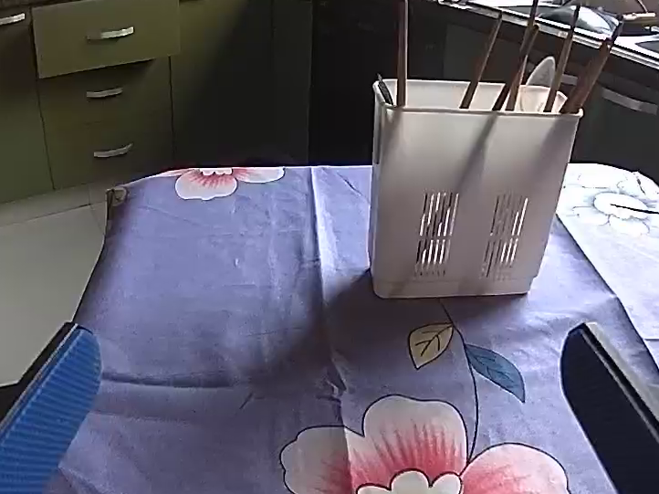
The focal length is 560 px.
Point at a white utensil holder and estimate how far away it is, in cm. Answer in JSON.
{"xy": [463, 183], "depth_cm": 38.1}
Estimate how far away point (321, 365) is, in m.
0.363
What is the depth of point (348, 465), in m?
0.290
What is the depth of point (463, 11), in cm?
124.0
